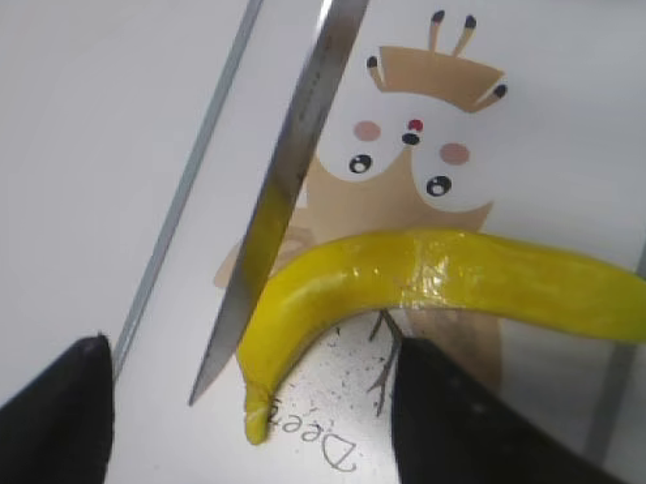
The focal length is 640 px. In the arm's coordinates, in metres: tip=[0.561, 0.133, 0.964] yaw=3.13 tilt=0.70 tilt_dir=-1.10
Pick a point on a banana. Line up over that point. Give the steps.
Banana: pixel (568, 292)
Where the gripper would land: (394, 385)
Error right in the image ≈ 0.071 m
Error up in the image ≈ 0.036 m
Image right, in the arm's axes = (cos(yaw), sin(yaw)) = (cos(3.13), sin(3.13)) = (-1.000, 0.012)
Image up, in the arm's axes = (-sin(yaw), cos(yaw)) = (-0.012, -1.000)
Move = error right × image right + error up × image up = 0.071 × (-1.000, 0.012) + 0.036 × (-0.012, -1.000) = (-0.071, -0.035) m
New position = tip + move = (0.561, 0.133) + (-0.071, -0.035) = (0.490, 0.098) m
Length of the move = √((-0.071)² + (-0.035)²) = 0.079 m
Lined up before the move (within 0.02 m)? 0.079 ≥ 0.02, so no
